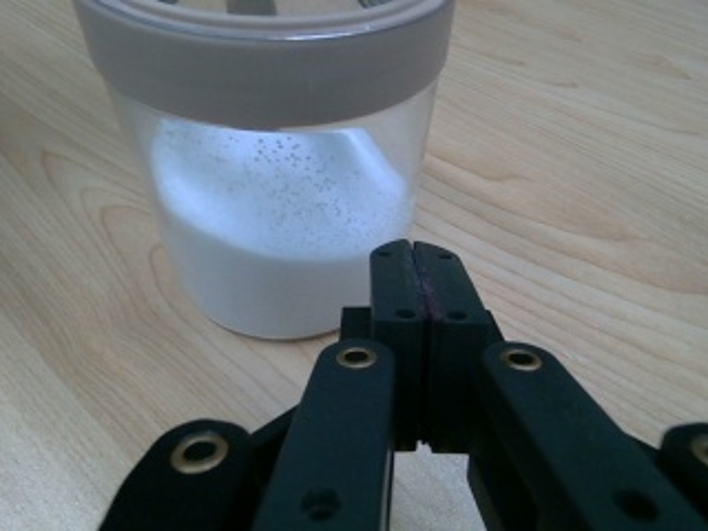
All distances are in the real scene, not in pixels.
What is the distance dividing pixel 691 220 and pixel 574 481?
0.19m

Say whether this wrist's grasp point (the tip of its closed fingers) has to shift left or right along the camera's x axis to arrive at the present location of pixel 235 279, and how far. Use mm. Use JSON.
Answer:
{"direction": "left", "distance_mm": 43}

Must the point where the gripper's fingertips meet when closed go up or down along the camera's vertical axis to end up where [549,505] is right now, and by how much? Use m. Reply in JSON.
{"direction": "down", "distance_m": 0.020}

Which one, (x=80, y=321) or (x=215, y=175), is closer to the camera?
(x=215, y=175)

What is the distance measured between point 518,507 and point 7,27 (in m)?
0.34

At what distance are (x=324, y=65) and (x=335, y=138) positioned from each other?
1.6 centimetres

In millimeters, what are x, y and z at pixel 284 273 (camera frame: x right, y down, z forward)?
(-17, 2, 122)

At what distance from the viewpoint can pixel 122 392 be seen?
0.13m

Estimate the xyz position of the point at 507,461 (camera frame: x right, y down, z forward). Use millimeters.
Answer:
(21, 27, 66)

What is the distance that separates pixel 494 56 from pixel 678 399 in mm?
212

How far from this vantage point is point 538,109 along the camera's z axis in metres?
0.24

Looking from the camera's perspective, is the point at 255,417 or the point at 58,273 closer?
the point at 255,417

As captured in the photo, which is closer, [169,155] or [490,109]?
[169,155]

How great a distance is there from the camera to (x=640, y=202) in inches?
7.75

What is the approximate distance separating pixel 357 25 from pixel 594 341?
122 mm

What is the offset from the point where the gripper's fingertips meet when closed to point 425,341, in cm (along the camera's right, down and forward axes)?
(-0.1, 0.7, -3.0)

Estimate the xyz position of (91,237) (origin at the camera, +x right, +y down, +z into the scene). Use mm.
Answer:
(-91, -10, 170)

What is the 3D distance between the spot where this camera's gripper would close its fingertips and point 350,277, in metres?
0.02

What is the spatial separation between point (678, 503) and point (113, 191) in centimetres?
19.4

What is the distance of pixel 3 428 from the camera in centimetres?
12.6

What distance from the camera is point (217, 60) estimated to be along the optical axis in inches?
3.11

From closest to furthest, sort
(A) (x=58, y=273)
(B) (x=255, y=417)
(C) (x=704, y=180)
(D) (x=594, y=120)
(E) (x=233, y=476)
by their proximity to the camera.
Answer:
(E) (x=233, y=476)
(B) (x=255, y=417)
(A) (x=58, y=273)
(C) (x=704, y=180)
(D) (x=594, y=120)

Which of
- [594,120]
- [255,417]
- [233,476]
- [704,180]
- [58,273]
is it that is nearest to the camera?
[233,476]

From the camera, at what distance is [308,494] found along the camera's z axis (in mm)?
49

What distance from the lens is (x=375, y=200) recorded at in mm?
115

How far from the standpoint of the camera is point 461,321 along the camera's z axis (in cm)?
7.7

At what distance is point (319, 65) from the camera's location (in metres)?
0.08
